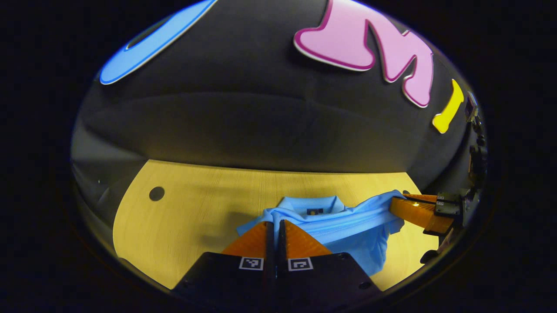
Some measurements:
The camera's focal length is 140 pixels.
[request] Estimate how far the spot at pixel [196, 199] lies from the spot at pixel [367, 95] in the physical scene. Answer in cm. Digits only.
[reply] 41.8
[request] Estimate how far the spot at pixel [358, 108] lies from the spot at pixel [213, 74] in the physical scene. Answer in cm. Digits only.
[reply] 21.2
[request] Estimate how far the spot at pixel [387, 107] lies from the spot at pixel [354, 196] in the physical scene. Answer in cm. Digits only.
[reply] 29.1
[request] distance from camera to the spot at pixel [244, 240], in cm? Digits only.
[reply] 9.0
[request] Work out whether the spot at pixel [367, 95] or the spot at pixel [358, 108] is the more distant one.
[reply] spot at pixel [358, 108]
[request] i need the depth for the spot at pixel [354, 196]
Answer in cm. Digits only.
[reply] 35.1
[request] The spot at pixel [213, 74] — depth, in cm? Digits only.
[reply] 12.3
